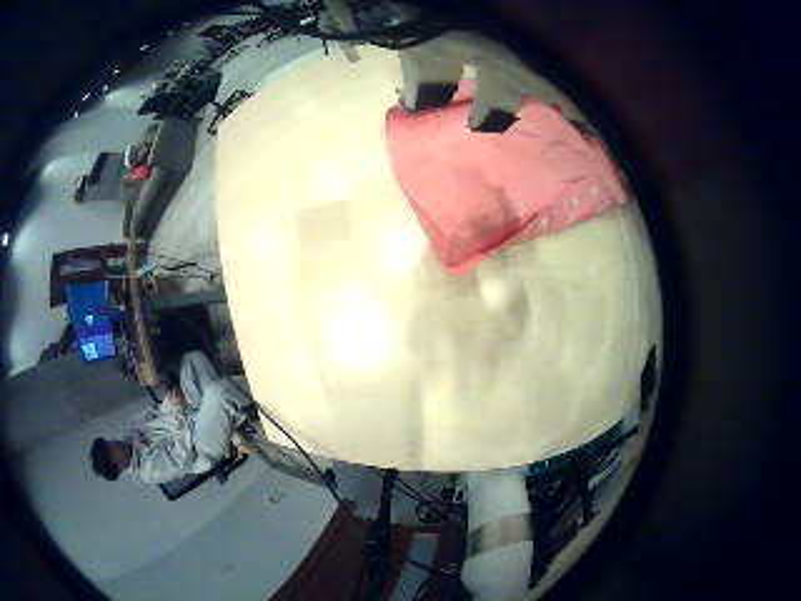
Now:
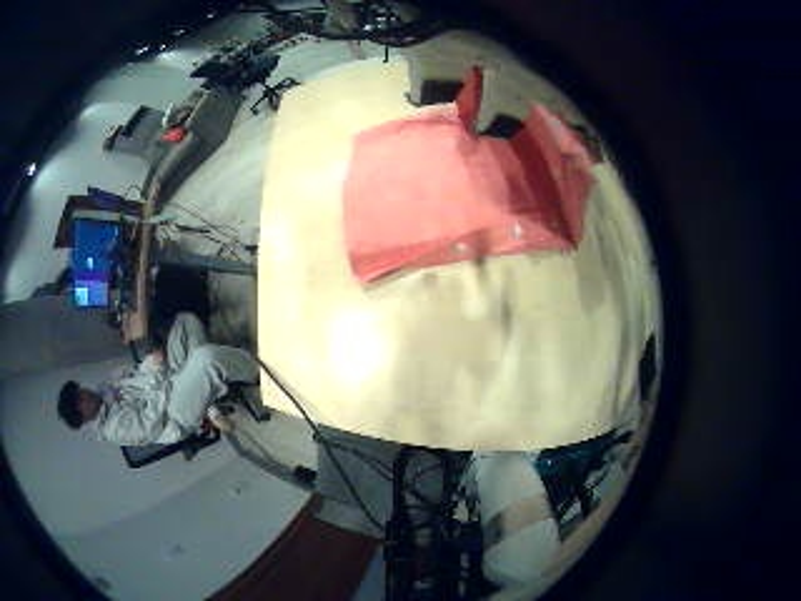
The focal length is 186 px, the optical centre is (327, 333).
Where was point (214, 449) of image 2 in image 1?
[244, 467]
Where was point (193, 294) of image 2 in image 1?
[196, 324]
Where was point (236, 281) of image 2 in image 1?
hidden
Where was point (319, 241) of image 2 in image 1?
[276, 301]
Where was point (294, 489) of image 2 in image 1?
[326, 490]
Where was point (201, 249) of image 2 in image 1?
[194, 279]
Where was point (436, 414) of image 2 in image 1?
[410, 445]
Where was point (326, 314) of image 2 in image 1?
[298, 368]
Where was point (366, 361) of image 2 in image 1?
[340, 406]
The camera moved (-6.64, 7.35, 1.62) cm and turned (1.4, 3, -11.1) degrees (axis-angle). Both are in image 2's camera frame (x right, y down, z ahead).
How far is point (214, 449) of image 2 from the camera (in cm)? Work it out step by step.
Same point in image 1: (244, 467)
Lens distortion: too large to triangulate
Depth ≈ 153.2 cm
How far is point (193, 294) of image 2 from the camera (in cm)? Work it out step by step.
Same point in image 1: (196, 324)
Lens distortion: too large to triangulate
Depth ≈ 156.3 cm
